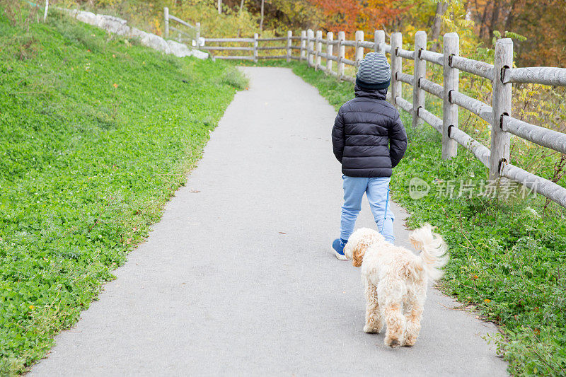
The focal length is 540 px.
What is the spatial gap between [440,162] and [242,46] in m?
28.9

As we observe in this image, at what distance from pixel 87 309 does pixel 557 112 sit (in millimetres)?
7201

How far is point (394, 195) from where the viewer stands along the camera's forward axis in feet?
25.3

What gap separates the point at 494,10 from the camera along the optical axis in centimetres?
3178

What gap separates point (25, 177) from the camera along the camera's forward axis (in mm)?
7738

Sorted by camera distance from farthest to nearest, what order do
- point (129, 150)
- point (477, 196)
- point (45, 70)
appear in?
point (45, 70)
point (129, 150)
point (477, 196)

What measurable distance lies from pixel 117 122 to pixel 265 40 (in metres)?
22.0

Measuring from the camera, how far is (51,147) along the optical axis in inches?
356

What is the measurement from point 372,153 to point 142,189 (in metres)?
3.65

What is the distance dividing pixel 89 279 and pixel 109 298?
32 centimetres

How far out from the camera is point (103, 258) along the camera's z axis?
17.5ft

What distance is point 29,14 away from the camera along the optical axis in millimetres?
14273

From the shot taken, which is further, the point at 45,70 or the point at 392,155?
the point at 45,70

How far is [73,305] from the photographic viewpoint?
4.48m

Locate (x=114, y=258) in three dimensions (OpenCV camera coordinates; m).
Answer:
(-1.69, 0.70, 5.42)

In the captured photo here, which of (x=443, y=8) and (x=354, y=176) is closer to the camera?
(x=354, y=176)

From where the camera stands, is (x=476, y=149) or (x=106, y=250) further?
(x=476, y=149)

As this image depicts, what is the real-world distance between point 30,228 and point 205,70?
1643cm

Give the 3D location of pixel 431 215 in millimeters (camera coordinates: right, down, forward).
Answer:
(1808, 326, 6555)

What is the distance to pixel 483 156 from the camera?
6.89 m

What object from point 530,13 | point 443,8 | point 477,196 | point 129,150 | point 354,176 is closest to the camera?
point 354,176

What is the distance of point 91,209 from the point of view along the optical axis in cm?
633

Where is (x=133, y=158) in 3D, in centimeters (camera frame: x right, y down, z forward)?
(-245, -49, 885)
